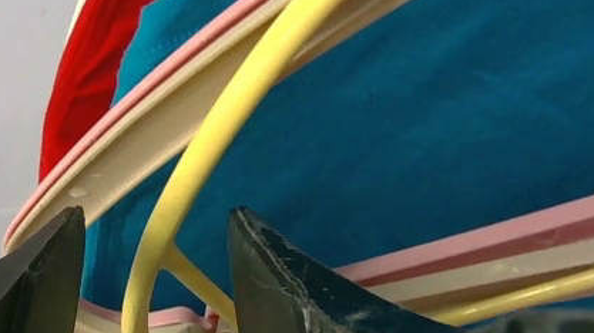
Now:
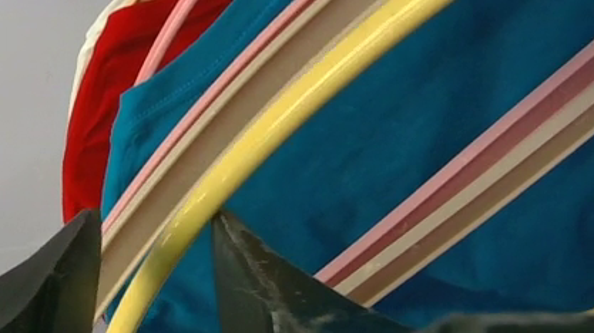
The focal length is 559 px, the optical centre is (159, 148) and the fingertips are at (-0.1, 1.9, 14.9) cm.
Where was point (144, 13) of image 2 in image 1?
out of view
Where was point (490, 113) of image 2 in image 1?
out of view
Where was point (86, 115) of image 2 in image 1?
[84, 53]
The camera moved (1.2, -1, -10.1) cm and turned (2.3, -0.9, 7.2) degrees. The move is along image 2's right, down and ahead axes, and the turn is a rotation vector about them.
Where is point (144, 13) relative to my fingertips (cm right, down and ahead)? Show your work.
In image 1: out of view, so can't triangulate
Depth ~ 36.2 cm
Right of the camera = (x - centre x) * depth / focal length = (144 - 159) * 36.2 / 559 = -1.0 cm
Down from the camera = (y - centre y) * depth / focal length = (13 - 148) * 36.2 / 559 = -8.7 cm
Offset = (right, down, depth) - fingertips = (-1.0, -8.7, 36.2) - (-0.1, 1.9, 14.9) = (-0.9, -10.6, 21.3) cm
Between the fingers? no
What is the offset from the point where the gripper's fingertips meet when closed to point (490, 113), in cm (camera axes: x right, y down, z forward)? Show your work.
In image 1: out of view, so can't triangulate
Depth ~ 27.6 cm
Right of the camera ~ 16.6 cm
Down from the camera ~ -1.8 cm
Offset = (right, down, depth) - fingertips = (16.6, -1.8, 27.6) - (-0.1, 1.9, 14.9) = (16.7, -3.7, 12.7) cm
Between the fingers? no
